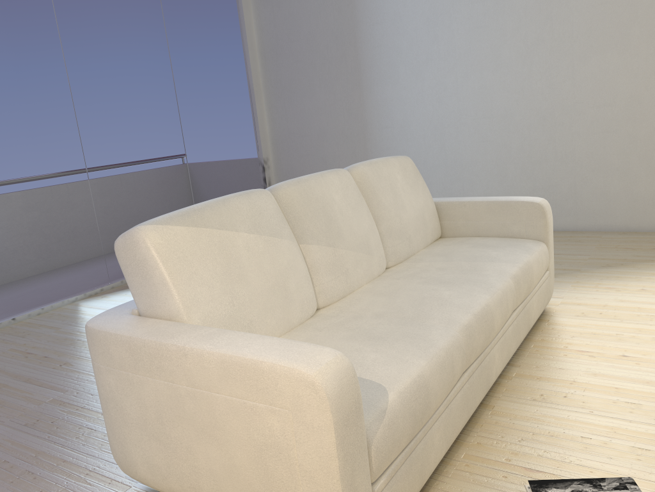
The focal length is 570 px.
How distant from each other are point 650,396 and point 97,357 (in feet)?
6.06

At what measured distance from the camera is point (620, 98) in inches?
162

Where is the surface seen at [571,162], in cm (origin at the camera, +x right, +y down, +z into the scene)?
(189, -65, 439)

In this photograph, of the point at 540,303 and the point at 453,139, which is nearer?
the point at 540,303

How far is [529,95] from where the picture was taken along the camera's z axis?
14.5 feet

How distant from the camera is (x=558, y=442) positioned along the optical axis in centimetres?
179

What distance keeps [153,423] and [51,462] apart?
0.75 m

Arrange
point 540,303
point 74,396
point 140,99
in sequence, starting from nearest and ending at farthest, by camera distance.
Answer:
point 74,396, point 540,303, point 140,99

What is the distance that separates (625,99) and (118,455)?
4032 mm

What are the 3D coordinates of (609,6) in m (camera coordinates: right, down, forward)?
(2.00, -1.69, 4.01)

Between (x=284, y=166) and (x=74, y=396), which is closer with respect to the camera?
(x=74, y=396)

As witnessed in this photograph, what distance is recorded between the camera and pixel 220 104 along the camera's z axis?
5346 millimetres

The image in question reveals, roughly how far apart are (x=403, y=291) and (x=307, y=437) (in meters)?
1.05

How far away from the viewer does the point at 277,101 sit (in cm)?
573

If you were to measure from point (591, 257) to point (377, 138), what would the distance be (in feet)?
7.35

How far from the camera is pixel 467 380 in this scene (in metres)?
1.88

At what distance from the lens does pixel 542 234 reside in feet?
9.38

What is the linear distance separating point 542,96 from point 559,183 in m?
0.69

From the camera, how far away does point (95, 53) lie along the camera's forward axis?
13.9 ft

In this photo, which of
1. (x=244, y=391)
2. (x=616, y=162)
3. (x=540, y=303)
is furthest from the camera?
(x=616, y=162)

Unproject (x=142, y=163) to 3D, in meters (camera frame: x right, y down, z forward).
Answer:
(-1.50, -0.67, 4.62)

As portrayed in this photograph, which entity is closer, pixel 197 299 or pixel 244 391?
pixel 244 391

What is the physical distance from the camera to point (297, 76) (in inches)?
218
